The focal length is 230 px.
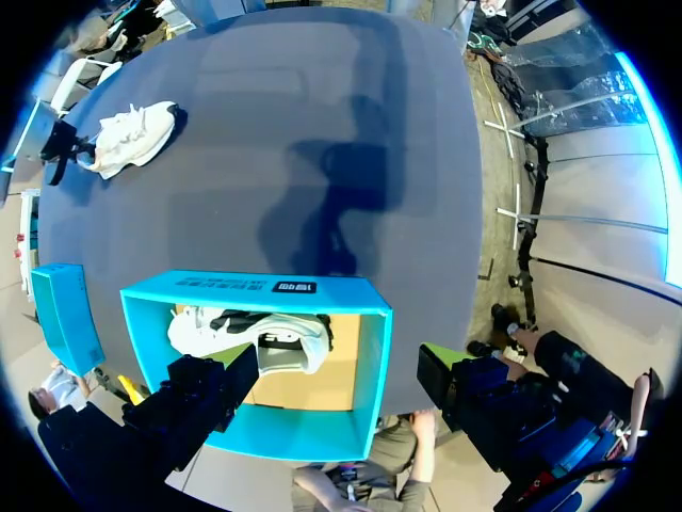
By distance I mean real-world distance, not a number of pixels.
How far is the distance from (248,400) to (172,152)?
20.93 inches

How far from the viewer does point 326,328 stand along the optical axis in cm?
34.5

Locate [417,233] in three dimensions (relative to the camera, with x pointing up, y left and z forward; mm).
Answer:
(48, -133, 367)

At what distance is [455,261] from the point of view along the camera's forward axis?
0.38m

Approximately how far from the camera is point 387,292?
378mm

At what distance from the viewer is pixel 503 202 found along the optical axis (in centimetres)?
119.7

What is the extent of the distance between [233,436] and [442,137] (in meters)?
0.69

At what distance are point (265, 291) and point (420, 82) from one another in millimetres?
470

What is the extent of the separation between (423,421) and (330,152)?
94.1 cm

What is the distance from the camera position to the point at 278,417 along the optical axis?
1.206 ft

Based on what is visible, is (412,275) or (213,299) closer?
(213,299)

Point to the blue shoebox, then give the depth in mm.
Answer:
(257, 286), 289 mm

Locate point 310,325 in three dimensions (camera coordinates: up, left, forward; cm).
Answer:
(-8.8, 3.9, 29.6)

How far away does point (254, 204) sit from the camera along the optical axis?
1.113ft

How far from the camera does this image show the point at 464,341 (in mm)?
413

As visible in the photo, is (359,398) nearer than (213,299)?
No

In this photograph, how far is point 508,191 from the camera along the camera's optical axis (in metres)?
1.19

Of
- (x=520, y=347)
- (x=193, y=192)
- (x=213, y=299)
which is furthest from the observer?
(x=520, y=347)
